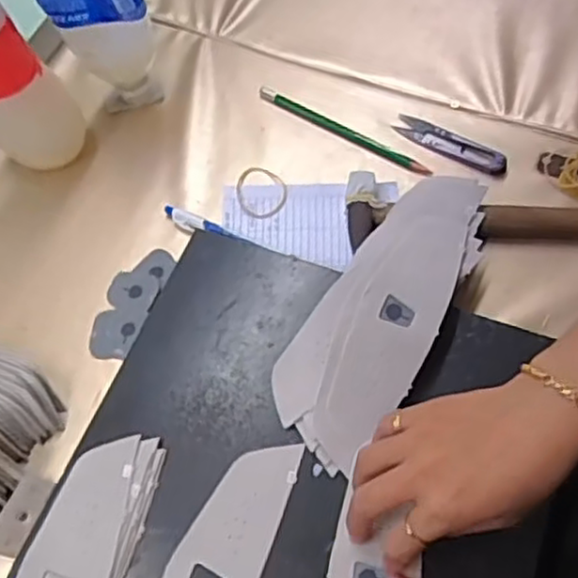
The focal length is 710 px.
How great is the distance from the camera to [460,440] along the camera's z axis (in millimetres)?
371

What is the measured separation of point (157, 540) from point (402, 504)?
0.535 ft

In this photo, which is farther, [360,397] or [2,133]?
[2,133]

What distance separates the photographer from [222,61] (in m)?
0.652

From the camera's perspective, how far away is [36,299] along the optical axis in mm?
570

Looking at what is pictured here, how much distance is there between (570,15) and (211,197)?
366 mm

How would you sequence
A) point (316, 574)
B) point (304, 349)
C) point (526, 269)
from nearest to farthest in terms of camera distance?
point (316, 574), point (304, 349), point (526, 269)

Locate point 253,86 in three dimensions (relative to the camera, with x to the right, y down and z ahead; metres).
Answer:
(-0.030, -0.176, 0.634)

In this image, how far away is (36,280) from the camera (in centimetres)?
57.9

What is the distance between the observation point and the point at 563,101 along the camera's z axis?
58.2 centimetres

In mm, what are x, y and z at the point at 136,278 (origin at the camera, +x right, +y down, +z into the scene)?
(-117, -7, 561)

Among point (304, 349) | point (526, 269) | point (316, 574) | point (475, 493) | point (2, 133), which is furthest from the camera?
point (2, 133)

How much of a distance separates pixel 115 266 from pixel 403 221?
9.01 inches

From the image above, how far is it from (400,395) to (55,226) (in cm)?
32.0

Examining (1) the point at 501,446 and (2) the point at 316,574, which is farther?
(2) the point at 316,574

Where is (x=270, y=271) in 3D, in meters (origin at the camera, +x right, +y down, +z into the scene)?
(-0.013, -0.013, 0.526)

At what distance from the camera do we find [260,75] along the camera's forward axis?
64.3cm

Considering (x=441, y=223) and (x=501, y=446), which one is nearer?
(x=501, y=446)

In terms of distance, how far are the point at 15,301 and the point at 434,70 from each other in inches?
15.80

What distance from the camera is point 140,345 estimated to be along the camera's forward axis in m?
0.519

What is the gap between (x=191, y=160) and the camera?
1.988ft

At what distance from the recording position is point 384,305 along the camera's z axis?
1.526 ft

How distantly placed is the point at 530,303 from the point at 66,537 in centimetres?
35.6
